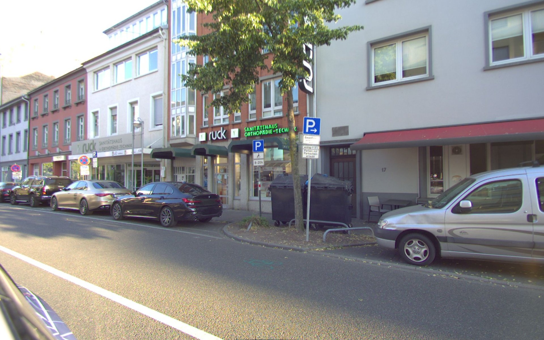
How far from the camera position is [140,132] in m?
17.6

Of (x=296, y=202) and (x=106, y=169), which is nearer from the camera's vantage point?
(x=296, y=202)

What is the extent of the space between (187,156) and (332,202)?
8.77m

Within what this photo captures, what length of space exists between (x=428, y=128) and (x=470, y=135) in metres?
2.02

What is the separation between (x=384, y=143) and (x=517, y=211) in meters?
3.78

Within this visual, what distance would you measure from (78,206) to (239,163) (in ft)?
23.7

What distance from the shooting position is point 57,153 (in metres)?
23.7

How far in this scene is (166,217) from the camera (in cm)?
891

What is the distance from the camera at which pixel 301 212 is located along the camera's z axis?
7.64 meters

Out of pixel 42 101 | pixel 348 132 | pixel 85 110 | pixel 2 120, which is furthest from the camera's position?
pixel 2 120

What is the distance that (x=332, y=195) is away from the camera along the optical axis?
26.0 feet

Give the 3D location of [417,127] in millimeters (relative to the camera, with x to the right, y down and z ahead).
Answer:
(4861, -1319, 9153)

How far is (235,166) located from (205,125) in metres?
2.89

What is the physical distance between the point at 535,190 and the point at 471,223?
0.95 m

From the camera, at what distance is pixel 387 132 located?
9.39m

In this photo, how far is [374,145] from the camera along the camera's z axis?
26.3 feet

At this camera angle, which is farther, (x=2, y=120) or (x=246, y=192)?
(x=2, y=120)

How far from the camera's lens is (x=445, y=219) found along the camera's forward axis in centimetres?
473

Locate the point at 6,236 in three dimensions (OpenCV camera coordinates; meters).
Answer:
(-6.66, 1.66, 7.20)

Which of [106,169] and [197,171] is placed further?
[106,169]

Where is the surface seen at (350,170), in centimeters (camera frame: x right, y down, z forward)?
(312, 4, 1068)

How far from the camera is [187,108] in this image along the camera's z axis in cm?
1472

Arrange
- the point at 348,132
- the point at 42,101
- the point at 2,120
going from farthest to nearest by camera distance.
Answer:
the point at 2,120
the point at 42,101
the point at 348,132
